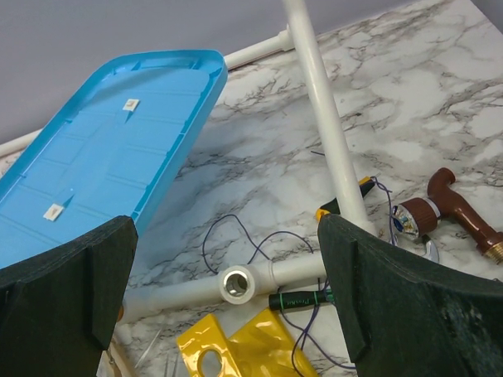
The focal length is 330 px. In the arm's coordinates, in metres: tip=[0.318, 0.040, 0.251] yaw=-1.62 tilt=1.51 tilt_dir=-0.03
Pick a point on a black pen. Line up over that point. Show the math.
Black pen: pixel (304, 297)
Spot straight below the gripper: (319, 328)
Offset right in the picture: about -0.008 m
Offset up in the picture: about 0.028 m
Picture right, in the arm's axes = (cos(yaw), sin(yaw)) = (cos(-1.62), sin(-1.62)) = (-0.049, -0.999)
Picture up, in the arm's axes = (-sin(yaw), cos(yaw)) = (0.999, -0.049)
Move = offset right * picture right + offset up * picture up = -0.008 * (-0.049, -0.999) + 0.028 * (0.999, -0.049) = (0.028, 0.007) m
Goal = tip + move = (0.318, 0.040) + (0.028, 0.007) = (0.346, 0.047) m
Length of the move = sqrt(0.028^2 + 0.007^2) = 0.029 m
Already lined up (within 0.02 m)? 0.029 >= 0.02, so no
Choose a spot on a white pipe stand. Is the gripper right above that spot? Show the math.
White pipe stand: pixel (238, 285)
Spot straight below the gripper: (319, 328)
Offset right in the picture: about -0.068 m
Offset up in the picture: about 0.038 m
Picture right, in the arm's axes = (cos(yaw), sin(yaw)) = (cos(-1.62), sin(-1.62)) = (-0.049, -0.999)
Picture up, in the arm's axes = (-sin(yaw), cos(yaw)) = (0.999, -0.049)
Move = offset right * picture right + offset up * picture up = -0.068 * (-0.049, -0.999) + 0.038 * (0.999, -0.049) = (0.041, 0.066) m
Goal = tip + move = (0.318, 0.040) + (0.041, 0.066) = (0.359, 0.106) m
Length of the move = sqrt(0.041^2 + 0.066^2) = 0.078 m
Lined up (within 0.02 m)? 0.078 >= 0.02, so no
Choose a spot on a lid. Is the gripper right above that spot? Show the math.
Lid: pixel (98, 162)
Spot straight below the gripper: (319, 328)
Offset right in the picture: about -0.196 m
Offset up in the picture: about 0.161 m
Picture right, in the arm's axes = (cos(yaw), sin(yaw)) = (cos(-1.62), sin(-1.62)) = (-0.049, -0.999)
Picture up, in the arm's axes = (-sin(yaw), cos(yaw)) = (0.999, -0.049)
Move = offset right * picture right + offset up * picture up = -0.196 * (-0.049, -0.999) + 0.161 * (0.999, -0.049) = (0.170, 0.188) m
Goal = tip + move = (0.318, 0.040) + (0.170, 0.188) = (0.488, 0.228) m
Length of the move = sqrt(0.170^2 + 0.188^2) = 0.253 m
Lined up (within 0.02 m)? 0.253 >= 0.02, so no
